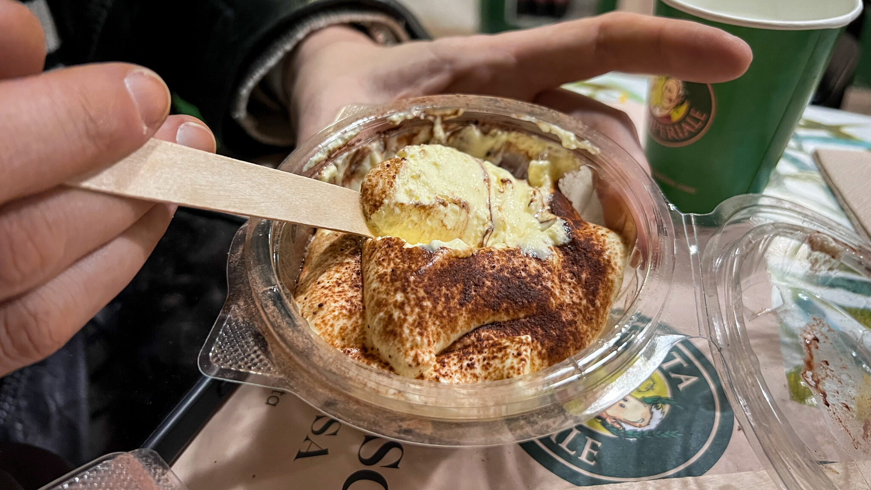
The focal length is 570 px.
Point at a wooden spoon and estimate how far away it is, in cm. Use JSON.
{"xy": [228, 186], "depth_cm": 13.3}
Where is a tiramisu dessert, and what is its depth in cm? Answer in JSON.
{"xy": [461, 260], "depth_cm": 16.1}
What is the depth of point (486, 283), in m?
0.16
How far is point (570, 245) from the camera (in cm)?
17.3
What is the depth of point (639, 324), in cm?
14.8
